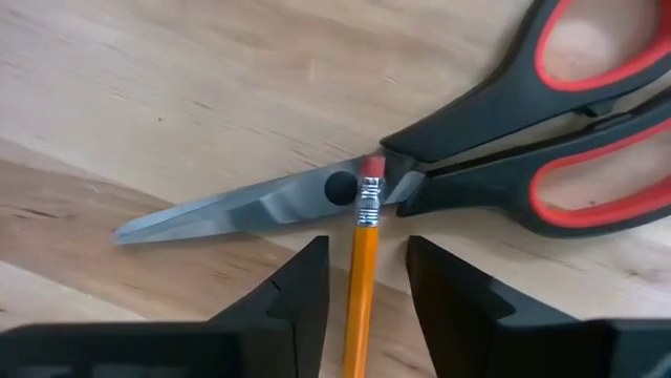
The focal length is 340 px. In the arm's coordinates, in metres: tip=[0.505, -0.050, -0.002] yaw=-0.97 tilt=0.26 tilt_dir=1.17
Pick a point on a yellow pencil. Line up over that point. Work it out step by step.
Yellow pencil: at (362, 294)
Where the gripper would land: (374, 248)
Gap right in the picture ≈ -0.002 m
Gap up in the picture ≈ -0.011 m
Picture right, in the arm's axes = (cos(yaw), sin(yaw)) = (cos(-0.97), sin(-0.97)) = (0.565, -0.825)
Picture up, in the arm's axes = (-sin(yaw), cos(yaw)) = (0.825, 0.565)
Move = gap right × picture right + gap up × picture up = -0.002 × (0.565, -0.825) + (-0.011) × (0.825, 0.565) = (-0.010, -0.005) m
New position = tip + move = (0.505, -0.050) + (-0.010, -0.005) = (0.495, -0.055) m
Distance to move = √((-0.010)² + (-0.005)²) = 0.011 m
Already lined up (within 0.02 m)? 0.011 < 0.02, so yes
